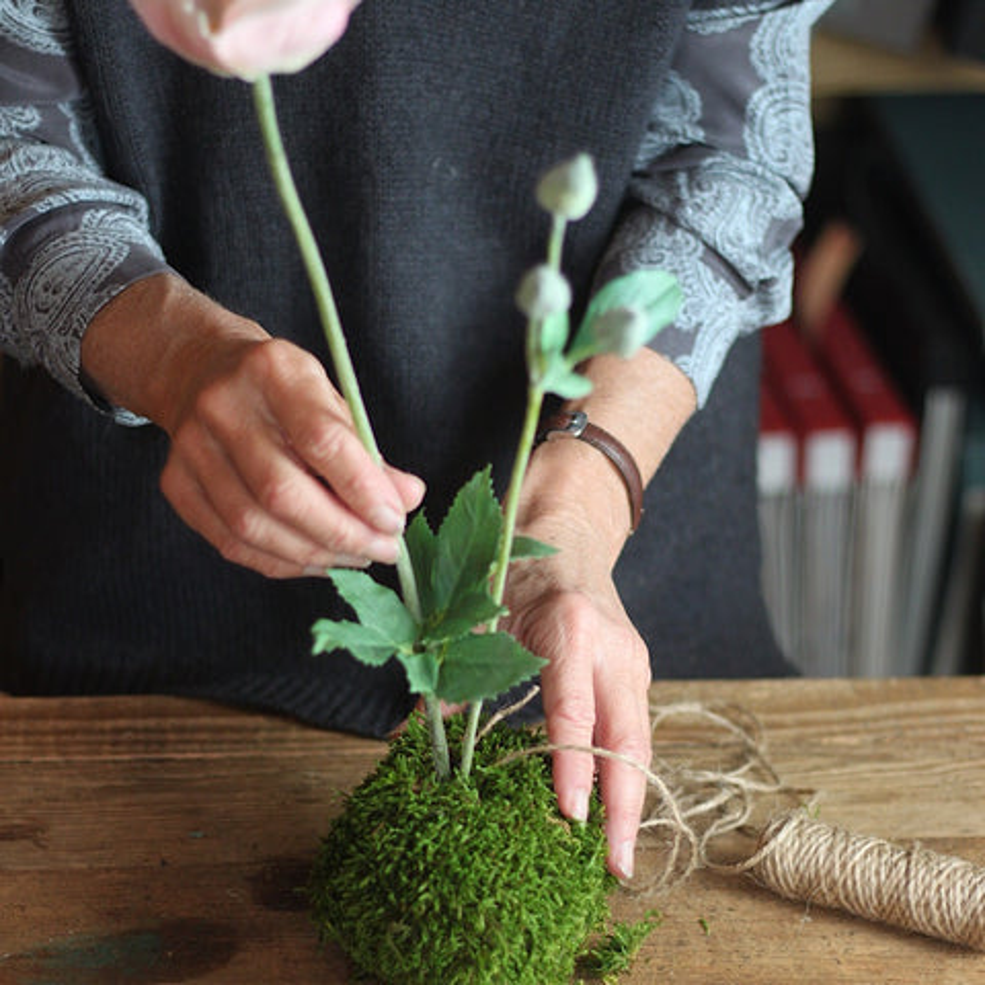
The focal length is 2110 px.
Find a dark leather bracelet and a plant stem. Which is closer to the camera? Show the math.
Dark leather bracelet: pixel (604, 446), depth ≈ 104.1 cm
Plant stem: pixel (333, 335), depth ≈ 79.2 cm
Comparison: 79.2 < 104.1
Answer: plant stem
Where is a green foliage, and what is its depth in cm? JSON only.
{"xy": [442, 606], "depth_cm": 86.2}
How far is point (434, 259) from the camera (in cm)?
114.1
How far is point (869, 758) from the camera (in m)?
1.052
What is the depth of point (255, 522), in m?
0.857
